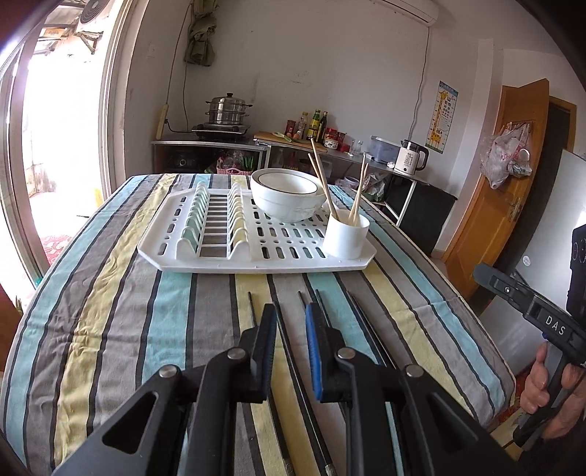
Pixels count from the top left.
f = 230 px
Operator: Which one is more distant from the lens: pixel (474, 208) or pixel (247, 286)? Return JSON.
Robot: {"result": "pixel (474, 208)"}
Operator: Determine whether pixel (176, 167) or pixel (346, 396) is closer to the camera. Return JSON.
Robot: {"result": "pixel (346, 396)"}
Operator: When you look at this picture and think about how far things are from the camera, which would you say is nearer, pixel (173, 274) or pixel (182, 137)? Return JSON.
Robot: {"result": "pixel (173, 274)"}
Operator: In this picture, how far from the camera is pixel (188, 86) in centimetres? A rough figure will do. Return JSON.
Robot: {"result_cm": 124}
